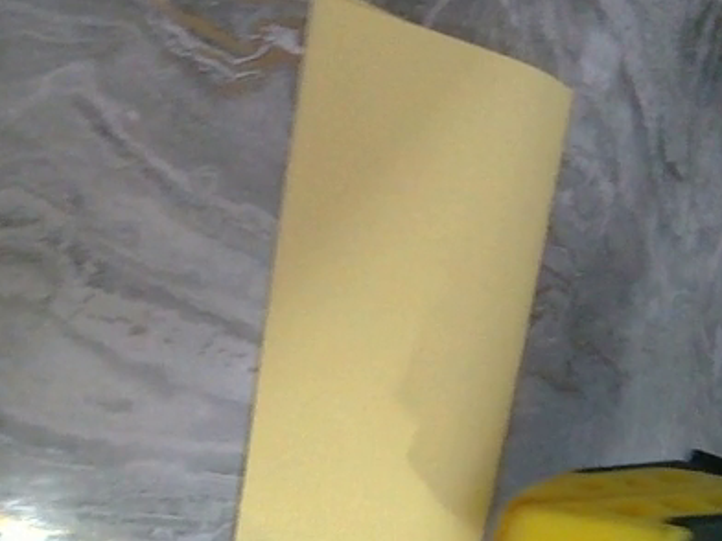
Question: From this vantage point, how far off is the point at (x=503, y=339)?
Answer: It's roughly 20.3 cm from the lens.

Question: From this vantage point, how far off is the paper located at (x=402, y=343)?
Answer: It's roughly 16.6 cm from the lens.

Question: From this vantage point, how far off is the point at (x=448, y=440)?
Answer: It's roughly 19.3 cm from the lens.

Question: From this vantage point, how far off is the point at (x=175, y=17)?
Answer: It's roughly 10.4 cm from the lens.

